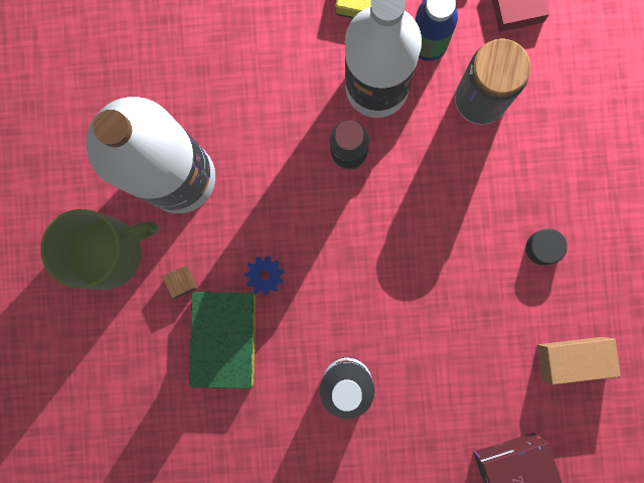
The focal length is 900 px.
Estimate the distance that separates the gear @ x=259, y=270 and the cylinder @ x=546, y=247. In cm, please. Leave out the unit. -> 33.1
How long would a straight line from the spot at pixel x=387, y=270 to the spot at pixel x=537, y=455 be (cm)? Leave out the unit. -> 26.7
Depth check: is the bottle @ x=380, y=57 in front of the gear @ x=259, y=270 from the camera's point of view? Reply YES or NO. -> YES
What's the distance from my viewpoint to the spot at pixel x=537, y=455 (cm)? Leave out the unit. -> 96.9
